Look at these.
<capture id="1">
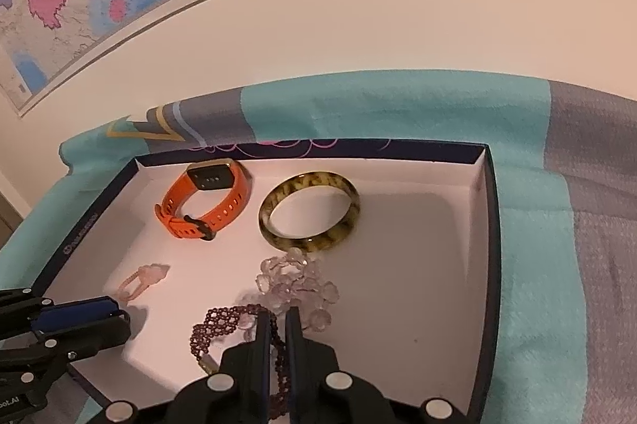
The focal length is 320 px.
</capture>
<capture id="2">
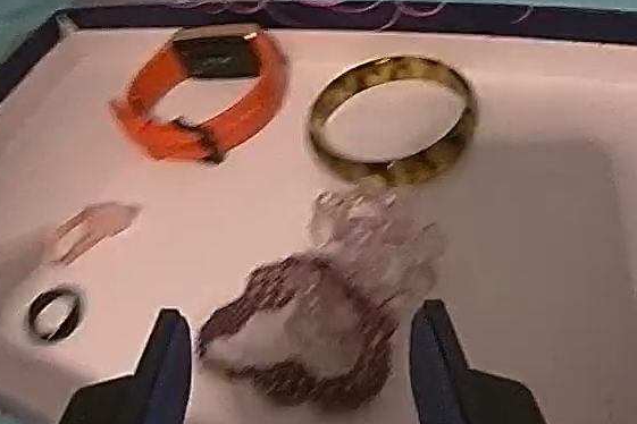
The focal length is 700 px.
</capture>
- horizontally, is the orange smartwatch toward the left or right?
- Left
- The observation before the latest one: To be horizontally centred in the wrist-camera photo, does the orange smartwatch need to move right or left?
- Right
